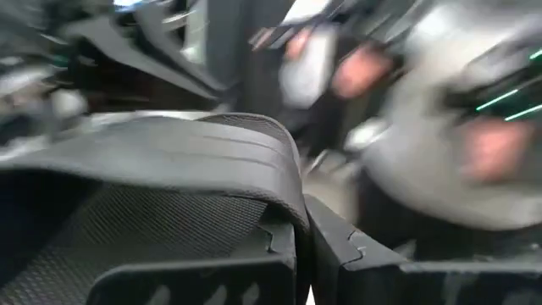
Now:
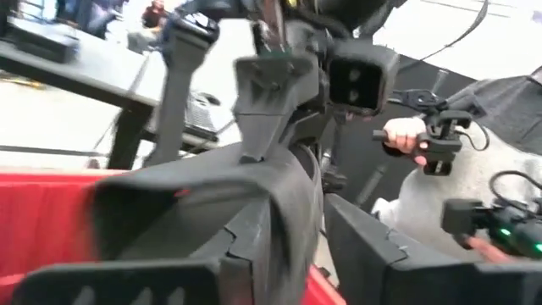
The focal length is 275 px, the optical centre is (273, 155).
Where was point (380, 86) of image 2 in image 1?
moved
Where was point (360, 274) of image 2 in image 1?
on the gripper
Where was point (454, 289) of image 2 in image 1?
on the gripper
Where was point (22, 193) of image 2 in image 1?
out of view
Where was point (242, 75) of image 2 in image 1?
moved
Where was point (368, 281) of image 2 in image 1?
on the gripper
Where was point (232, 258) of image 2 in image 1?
on the gripper
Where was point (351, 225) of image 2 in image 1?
on the gripper
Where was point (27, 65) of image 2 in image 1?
out of view
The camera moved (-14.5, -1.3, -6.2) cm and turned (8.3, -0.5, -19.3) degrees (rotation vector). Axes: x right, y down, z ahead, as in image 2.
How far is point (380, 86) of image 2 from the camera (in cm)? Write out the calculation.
In image 1: it moved, so can't triangulate
Estimated depth ≈ 20.6 cm
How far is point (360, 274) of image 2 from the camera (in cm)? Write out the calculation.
In image 1: it moves with the camera, so can't triangulate
Estimated depth ≈ 7.4 cm
